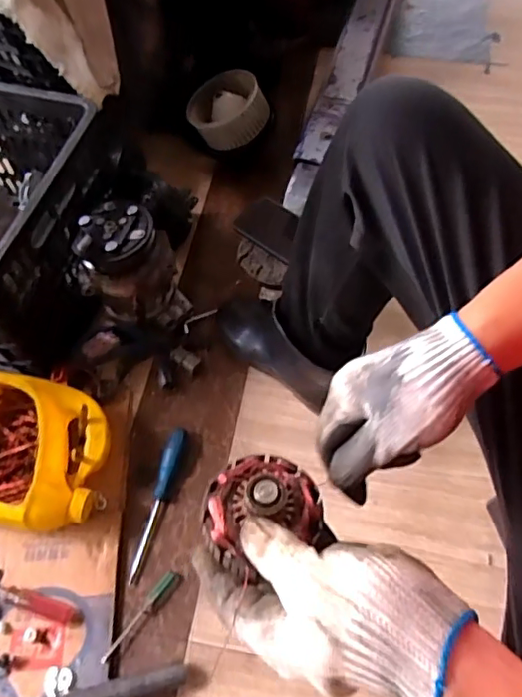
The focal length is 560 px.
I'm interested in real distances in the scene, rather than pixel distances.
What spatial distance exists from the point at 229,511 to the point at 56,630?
1.609 ft

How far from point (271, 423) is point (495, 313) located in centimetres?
53.1

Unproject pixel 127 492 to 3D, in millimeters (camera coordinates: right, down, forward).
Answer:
(-183, 189, 832)

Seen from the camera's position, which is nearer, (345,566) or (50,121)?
(345,566)

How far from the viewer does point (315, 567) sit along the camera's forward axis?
0.314m

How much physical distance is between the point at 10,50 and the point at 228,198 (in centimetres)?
42.0

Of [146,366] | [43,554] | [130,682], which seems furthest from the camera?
[146,366]

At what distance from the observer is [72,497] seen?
74.8 centimetres

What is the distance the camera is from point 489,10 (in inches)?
54.55

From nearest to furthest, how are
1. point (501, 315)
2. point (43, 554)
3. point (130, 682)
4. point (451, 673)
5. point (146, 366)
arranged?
point (451, 673) < point (501, 315) < point (130, 682) < point (43, 554) < point (146, 366)

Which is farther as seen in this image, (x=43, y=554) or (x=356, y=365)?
(x=43, y=554)

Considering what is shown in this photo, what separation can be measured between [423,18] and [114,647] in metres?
1.481

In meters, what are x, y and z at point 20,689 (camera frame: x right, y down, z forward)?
(-0.273, 0.381, 0.728)

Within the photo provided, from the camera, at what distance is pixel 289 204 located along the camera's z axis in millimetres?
951

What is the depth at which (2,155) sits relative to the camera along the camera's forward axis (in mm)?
939

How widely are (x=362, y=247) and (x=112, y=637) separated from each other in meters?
0.569

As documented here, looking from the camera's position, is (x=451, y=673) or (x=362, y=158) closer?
(x=451, y=673)

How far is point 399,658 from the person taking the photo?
28.9cm

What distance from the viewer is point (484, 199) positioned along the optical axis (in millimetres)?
478

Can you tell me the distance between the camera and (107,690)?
27.39 inches

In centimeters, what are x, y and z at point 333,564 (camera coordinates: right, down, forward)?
(3.9, 10.9, 31.1)

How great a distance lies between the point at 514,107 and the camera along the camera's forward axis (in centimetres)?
116.6

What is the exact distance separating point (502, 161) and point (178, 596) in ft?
2.109
